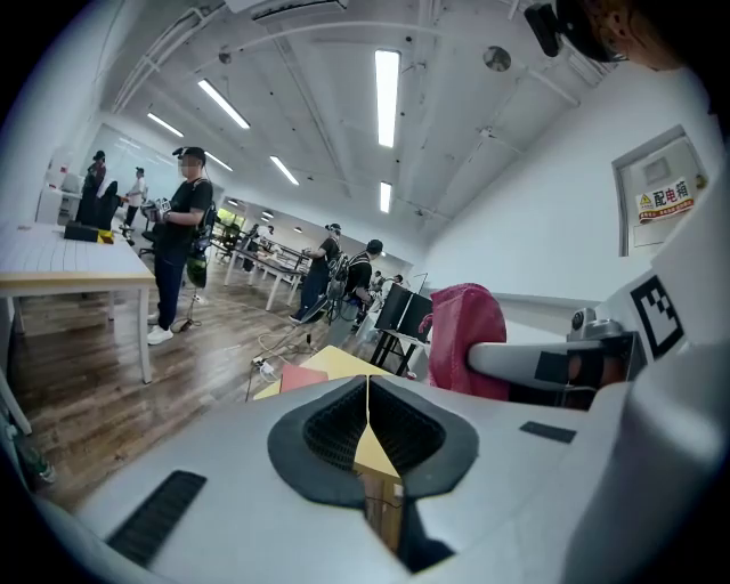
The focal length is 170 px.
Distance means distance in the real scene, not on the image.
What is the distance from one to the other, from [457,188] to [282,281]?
5.211m

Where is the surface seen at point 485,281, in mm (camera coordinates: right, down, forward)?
(1161, -74, 1481)

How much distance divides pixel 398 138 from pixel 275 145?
3353 millimetres

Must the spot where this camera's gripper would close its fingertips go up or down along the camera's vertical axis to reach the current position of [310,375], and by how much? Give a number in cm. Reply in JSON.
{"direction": "down", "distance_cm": 26.8}

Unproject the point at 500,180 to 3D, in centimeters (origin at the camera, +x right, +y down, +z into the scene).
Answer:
(182.4, -147.2, 175.9)

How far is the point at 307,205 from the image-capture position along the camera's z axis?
16.310 feet

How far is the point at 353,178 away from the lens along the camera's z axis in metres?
3.749

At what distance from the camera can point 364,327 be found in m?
2.147

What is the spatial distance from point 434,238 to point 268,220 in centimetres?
542.8

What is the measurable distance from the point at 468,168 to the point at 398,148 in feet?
3.812

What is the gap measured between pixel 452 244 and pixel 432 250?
114.0 centimetres

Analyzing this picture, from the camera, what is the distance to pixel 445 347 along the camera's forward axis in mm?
149

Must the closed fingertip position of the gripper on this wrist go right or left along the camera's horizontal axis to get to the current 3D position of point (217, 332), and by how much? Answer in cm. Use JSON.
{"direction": "left", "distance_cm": 162.5}

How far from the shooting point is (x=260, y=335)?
189.5 cm

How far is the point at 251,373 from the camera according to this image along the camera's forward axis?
1273 mm

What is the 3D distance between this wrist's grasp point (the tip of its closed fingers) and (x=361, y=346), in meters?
3.048

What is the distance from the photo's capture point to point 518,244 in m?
1.164

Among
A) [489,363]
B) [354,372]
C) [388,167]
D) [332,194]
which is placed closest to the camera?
[489,363]

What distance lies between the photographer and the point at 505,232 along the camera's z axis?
1.396m

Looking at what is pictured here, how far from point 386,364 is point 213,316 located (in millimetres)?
2570

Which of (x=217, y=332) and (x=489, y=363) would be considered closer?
(x=489, y=363)

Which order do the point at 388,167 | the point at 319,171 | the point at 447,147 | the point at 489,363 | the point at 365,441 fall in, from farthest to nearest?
the point at 319,171
the point at 388,167
the point at 447,147
the point at 365,441
the point at 489,363

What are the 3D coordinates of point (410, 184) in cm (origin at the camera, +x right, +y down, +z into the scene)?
(89.4, -212.7, 312.7)

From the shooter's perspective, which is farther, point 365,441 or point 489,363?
point 365,441

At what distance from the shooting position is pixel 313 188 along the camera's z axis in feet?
16.121

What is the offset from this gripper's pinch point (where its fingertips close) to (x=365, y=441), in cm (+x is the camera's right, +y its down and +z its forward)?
(-0.9, 50.1, 39.1)

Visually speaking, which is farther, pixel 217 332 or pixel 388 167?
pixel 388 167
